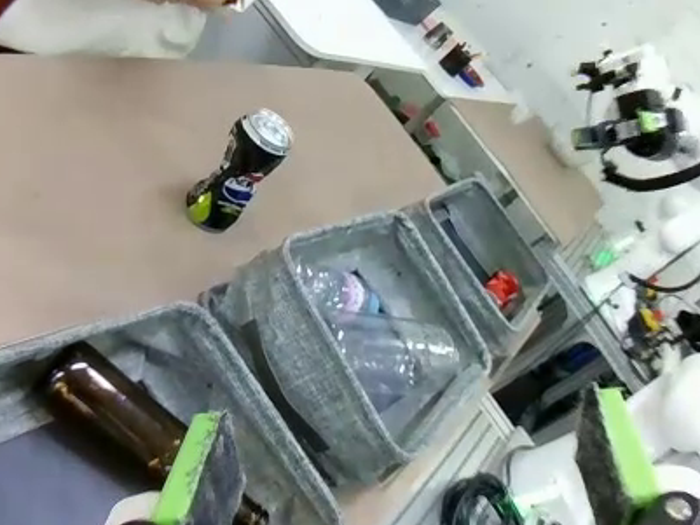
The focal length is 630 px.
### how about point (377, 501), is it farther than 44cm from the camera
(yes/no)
yes

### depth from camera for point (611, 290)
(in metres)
around 1.992m

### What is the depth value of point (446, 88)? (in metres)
around 2.002m

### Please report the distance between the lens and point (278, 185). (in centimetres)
around 78.3cm

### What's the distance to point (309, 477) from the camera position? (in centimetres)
around 45.2cm

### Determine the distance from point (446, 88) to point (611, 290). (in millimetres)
around 863mm

